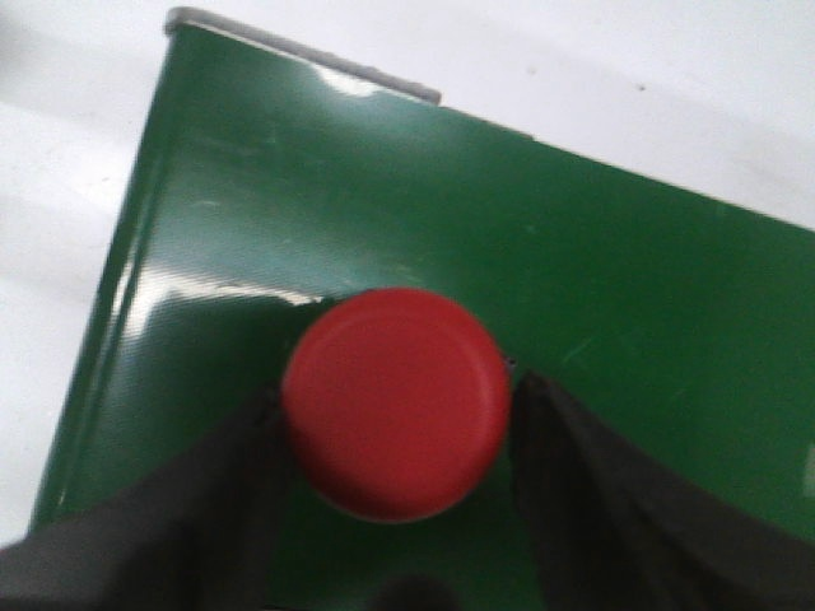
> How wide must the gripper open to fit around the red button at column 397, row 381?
I'd put it at 40 millimeters.
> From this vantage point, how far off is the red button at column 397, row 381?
It's roughly 111 millimeters from the lens.
